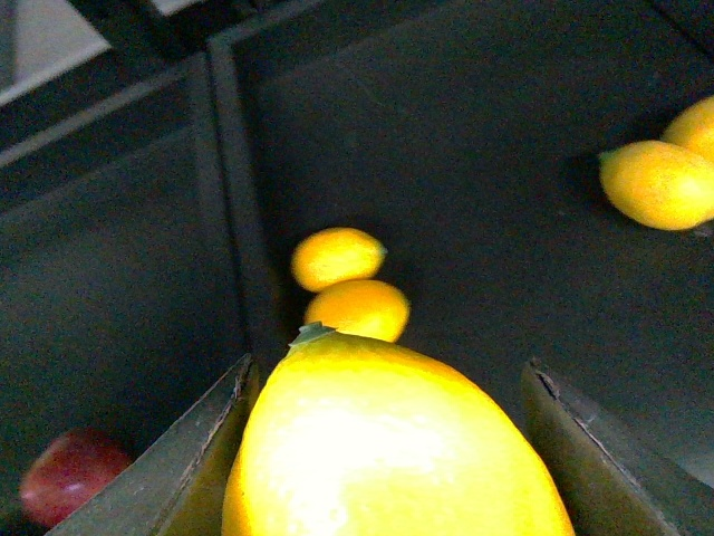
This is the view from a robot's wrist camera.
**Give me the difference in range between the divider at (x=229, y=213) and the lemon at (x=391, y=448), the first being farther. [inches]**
~14.1 in

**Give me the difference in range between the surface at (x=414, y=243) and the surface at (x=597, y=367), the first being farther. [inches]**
~3.2 in

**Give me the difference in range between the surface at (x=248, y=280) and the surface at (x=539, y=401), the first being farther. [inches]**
~11.7 in

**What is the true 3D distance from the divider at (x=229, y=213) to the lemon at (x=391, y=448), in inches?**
~15.4 in

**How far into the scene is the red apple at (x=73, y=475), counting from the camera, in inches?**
~14.8 in

